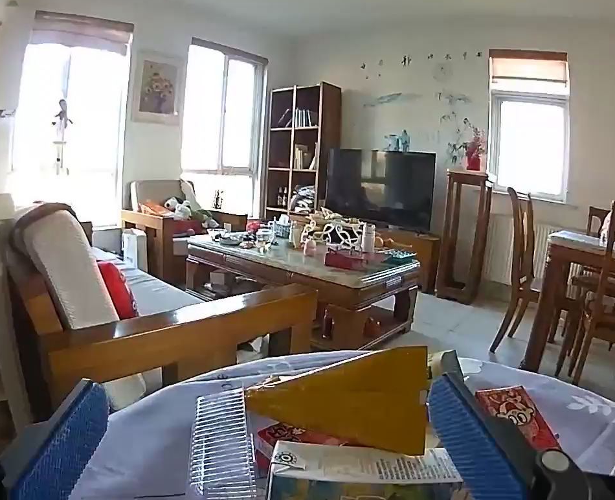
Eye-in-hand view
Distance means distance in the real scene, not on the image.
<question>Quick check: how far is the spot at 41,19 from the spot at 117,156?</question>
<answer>I get 1.54 meters.</answer>
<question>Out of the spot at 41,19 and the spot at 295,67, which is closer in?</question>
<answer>It's the spot at 41,19.</answer>
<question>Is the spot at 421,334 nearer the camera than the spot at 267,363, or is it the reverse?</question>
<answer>the spot at 267,363</answer>
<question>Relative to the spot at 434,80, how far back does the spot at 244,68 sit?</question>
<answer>Depth difference is 0.60 meters.</answer>
